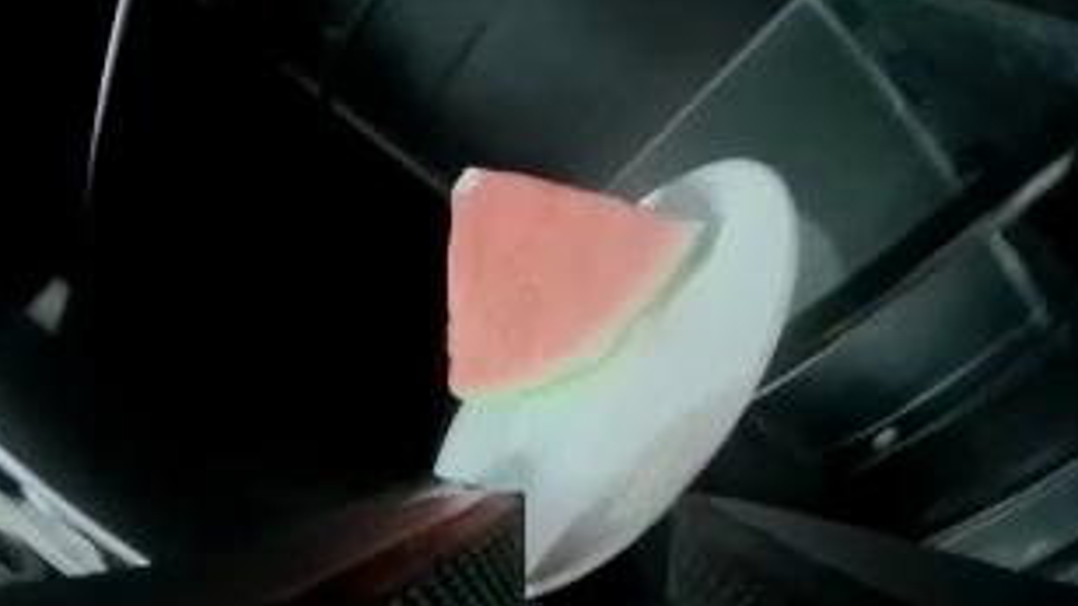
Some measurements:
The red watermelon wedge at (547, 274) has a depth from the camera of 6 inches.
